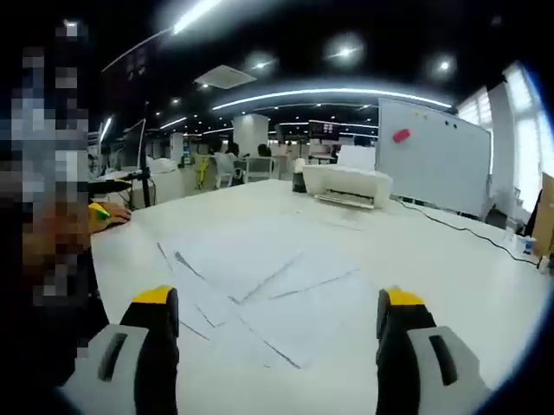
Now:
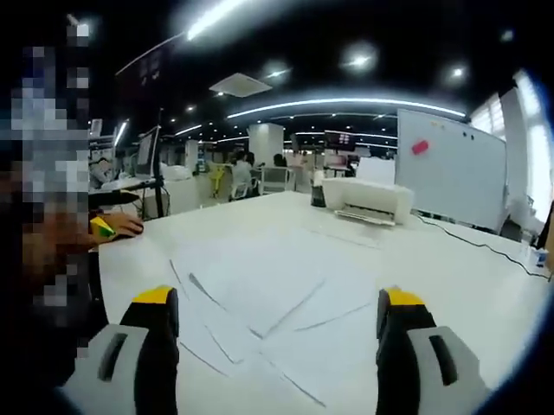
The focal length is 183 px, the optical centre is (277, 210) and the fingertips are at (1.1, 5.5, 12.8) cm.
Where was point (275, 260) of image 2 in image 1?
[256, 239]
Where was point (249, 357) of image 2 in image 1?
[229, 321]
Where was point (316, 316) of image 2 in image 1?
[292, 288]
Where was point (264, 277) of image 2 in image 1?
[244, 254]
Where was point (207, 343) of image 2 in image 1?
[190, 311]
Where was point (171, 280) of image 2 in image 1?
[160, 260]
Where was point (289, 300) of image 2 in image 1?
[267, 272]
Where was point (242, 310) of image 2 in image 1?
[223, 281]
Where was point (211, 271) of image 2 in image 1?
[196, 249]
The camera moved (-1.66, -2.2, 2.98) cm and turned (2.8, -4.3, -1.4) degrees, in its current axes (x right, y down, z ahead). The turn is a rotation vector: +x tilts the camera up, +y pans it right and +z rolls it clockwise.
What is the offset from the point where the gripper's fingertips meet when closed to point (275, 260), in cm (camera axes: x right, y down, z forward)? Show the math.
Match in image 1: (256, 239)
Lens distortion: too large to triangulate
Estimated depth ≈ 38.3 cm
Right of the camera ≈ -0.4 cm
Down from the camera ≈ 10.8 cm
From the fingertips = (right, down, depth) - fingertips = (-0.4, 10.8, 38.3) - (1.1, 5.5, 12.8) = (-1.5, 5.3, 25.5) cm
Between the fingers? no
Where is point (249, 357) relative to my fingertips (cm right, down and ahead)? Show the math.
Match in image 1: (229, 321)
Lens distortion: too large to triangulate
Estimated depth ≈ 15.7 cm
Right of the camera ≈ -3.2 cm
Down from the camera ≈ 16.9 cm
From the fingertips = (right, down, depth) - fingertips = (-3.2, 16.9, 15.7) - (1.1, 5.5, 12.8) = (-4.3, 11.4, 2.9) cm
Between the fingers? no
